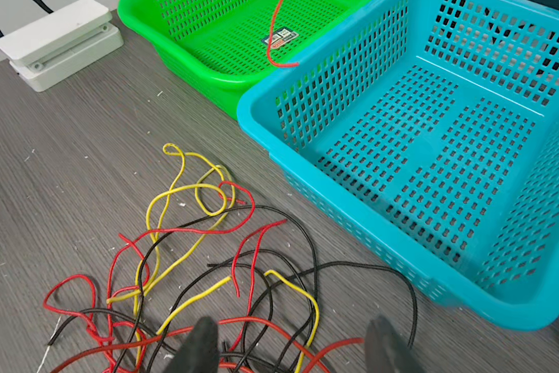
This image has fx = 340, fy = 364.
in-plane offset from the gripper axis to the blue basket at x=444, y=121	17.4 cm to the right, 8.4 cm down
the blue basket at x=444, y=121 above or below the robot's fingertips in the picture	above
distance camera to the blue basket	41.7 cm
